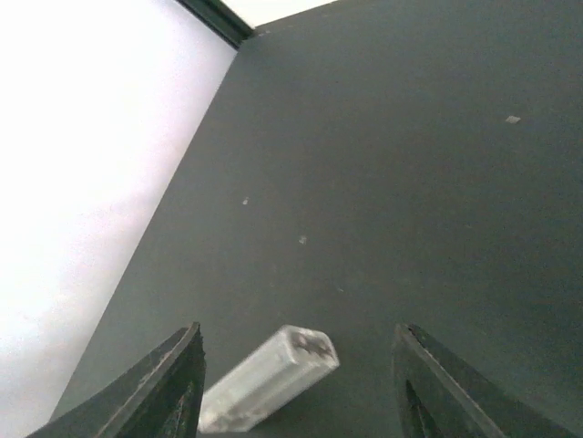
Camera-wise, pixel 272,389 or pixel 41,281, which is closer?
Pixel 272,389

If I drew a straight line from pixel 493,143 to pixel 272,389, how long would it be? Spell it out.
Fifteen centimetres

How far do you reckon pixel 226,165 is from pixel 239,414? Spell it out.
Twenty-three centimetres

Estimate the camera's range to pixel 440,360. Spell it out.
Seven centimetres

